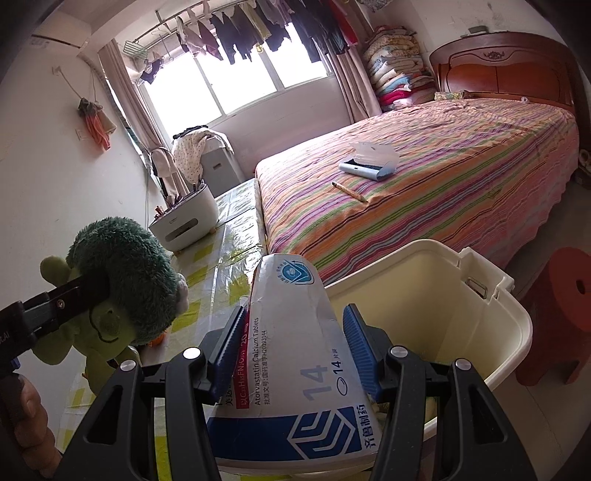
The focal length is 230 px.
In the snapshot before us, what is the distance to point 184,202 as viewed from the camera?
53.0 cm

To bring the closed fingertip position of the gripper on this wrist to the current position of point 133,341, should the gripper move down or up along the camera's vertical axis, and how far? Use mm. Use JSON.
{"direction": "down", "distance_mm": 22}

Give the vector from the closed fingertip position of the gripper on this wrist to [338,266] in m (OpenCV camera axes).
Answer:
(0.066, -0.013, 0.221)

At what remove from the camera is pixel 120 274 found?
10.5 cm

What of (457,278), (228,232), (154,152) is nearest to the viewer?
(457,278)

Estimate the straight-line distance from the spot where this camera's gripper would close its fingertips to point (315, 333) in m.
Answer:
0.028

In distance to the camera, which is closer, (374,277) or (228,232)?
(374,277)

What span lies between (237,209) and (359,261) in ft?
1.533

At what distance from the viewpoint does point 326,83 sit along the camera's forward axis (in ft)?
7.556

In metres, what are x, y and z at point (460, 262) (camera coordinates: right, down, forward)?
(0.163, 0.011, 0.181)

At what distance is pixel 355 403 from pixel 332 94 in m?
3.134

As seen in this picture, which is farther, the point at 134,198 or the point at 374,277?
the point at 134,198

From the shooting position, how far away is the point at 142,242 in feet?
0.389

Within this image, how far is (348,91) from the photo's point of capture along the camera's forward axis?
2259 mm

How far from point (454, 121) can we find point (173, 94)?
9.649 ft

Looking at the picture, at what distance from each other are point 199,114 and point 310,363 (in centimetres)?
298.5

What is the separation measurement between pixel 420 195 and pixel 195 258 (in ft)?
1.630

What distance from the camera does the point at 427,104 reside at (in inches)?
54.82

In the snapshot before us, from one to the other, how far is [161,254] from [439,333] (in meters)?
0.307

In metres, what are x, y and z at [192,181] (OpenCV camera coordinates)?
(-0.999, -0.683, 1.976)

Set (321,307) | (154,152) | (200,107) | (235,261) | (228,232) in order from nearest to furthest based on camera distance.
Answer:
1. (321,307)
2. (235,261)
3. (228,232)
4. (154,152)
5. (200,107)

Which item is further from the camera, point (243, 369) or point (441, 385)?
point (243, 369)

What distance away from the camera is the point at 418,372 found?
0.210ft

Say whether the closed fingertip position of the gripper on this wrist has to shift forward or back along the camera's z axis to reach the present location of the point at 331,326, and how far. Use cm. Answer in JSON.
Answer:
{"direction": "back", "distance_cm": 2.0}

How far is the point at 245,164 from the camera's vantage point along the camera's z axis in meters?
2.626

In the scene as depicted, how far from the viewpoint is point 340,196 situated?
0.416 m

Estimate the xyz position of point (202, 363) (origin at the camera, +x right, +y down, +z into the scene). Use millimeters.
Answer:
(-35, 42, 73)
